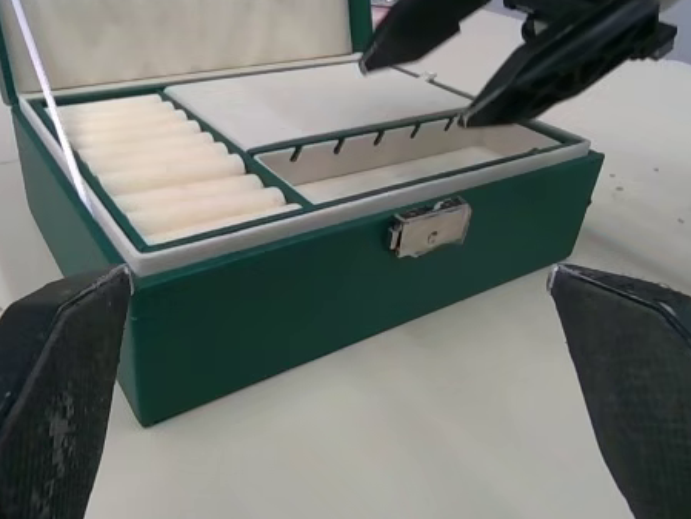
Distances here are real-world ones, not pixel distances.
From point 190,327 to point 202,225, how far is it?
35 mm

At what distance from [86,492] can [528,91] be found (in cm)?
17.8

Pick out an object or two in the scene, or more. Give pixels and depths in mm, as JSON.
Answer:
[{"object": "silver clasp", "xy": [431, 228], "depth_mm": 232}]

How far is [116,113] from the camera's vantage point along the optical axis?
28.1 cm

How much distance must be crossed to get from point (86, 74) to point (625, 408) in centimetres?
31.6

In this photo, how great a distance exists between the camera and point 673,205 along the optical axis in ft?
1.29

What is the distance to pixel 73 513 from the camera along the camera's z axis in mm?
73

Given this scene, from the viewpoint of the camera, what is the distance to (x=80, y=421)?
0.248ft

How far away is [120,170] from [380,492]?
148mm

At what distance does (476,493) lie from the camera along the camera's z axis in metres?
0.20

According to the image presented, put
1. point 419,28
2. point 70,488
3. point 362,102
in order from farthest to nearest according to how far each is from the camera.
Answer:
point 362,102
point 419,28
point 70,488

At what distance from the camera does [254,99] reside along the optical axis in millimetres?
310

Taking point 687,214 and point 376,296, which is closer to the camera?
point 376,296

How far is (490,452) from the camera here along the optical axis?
21.0 cm

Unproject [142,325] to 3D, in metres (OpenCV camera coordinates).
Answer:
(-0.060, 0.019, 0.175)

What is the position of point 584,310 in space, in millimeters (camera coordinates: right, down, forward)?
(35, 7, 93)

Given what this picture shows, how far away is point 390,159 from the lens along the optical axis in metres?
0.30

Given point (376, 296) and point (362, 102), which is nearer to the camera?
point (376, 296)
